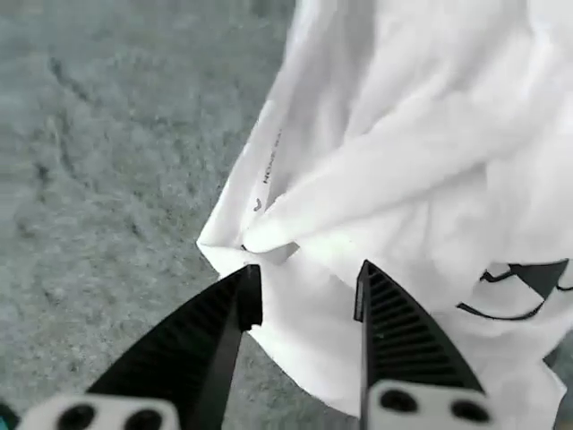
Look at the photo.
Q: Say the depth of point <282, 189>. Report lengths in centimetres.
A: 18.6
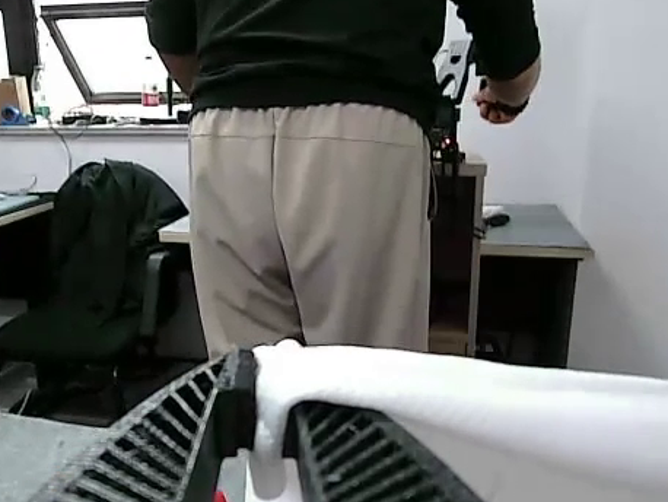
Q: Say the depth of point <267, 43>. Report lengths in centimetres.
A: 81.5
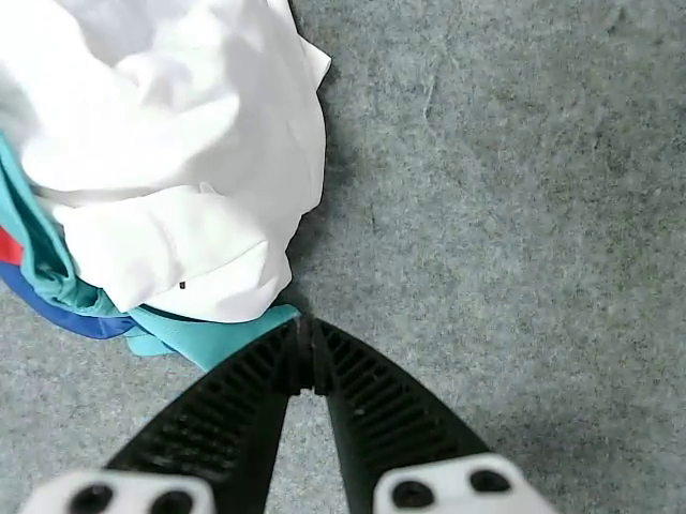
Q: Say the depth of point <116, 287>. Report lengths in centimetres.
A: 17.7
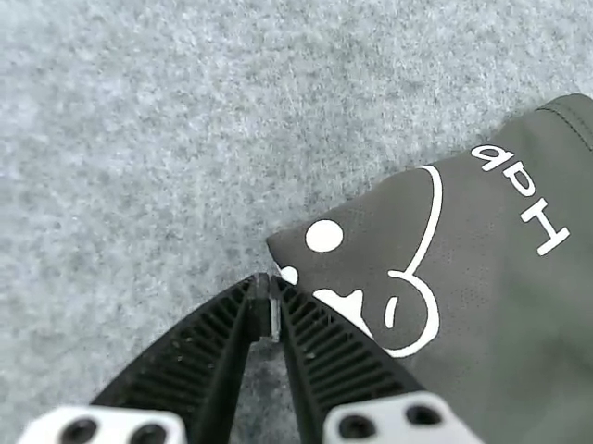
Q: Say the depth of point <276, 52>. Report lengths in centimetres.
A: 16.6
